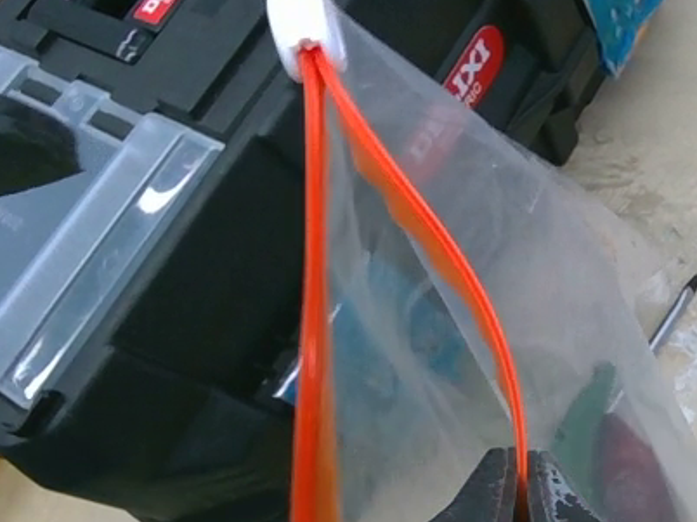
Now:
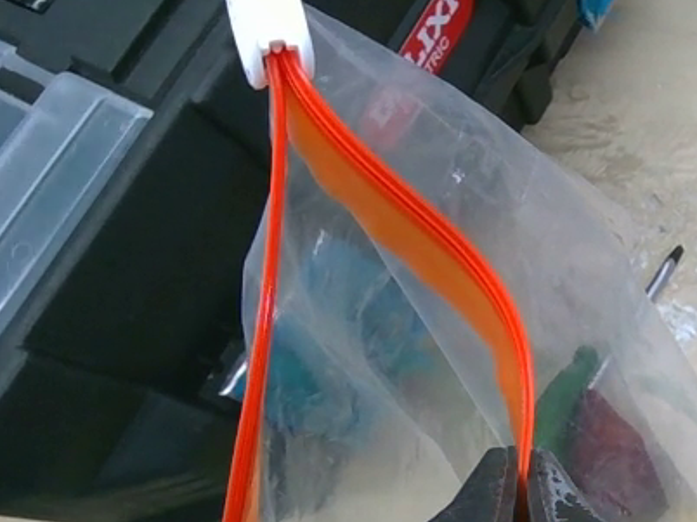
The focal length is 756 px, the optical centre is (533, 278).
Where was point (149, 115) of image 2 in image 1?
[221, 147]
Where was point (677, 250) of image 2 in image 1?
[694, 279]
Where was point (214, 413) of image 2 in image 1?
[268, 413]
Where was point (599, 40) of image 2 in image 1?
[620, 88]
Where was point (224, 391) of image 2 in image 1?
[277, 393]
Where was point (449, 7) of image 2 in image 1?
[482, 56]
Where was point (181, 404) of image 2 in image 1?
[239, 403]
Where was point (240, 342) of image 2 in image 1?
[292, 350]
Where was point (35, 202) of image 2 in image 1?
[124, 221]
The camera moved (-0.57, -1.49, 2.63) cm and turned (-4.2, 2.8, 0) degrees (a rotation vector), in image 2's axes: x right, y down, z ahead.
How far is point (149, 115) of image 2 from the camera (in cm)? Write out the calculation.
In image 1: (221, 147)
Lens distortion: small
With the camera's turn undone = (221, 147) rotated by (4.2, -2.8, 0) degrees = (171, 85)
Parallax in y = 85 − 115 = -30 px
Pixels from centre = 85 − 278 = -193 px
Depth = (focal length × move down − pixels from centre × move ahead) / parallax = (756 × (-1.49) − (-193) × 2.63) / (-30) = (-1126.44 − (-507.59)) / (-30) = -618.85 / (-30) = 20.6 cm
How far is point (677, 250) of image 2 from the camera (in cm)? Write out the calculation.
In image 1: (694, 279)
Lens distortion: small
With the camera's turn undone = (694, 279) rotated by (4.2, -2.8, 0) degrees = (656, 224)
Parallax in y = 224 − 250 = -26 px
Pixels from centre = 224 − 278 = -54 px
Depth = (focal length × move down − pixels from centre × move ahead) / parallax = (756 × (-1.49) − (-54) × 2.63) / (-26) = (-1126.44 − (-142.02)) / (-26) = -984.42 / (-26) = 37.9 cm
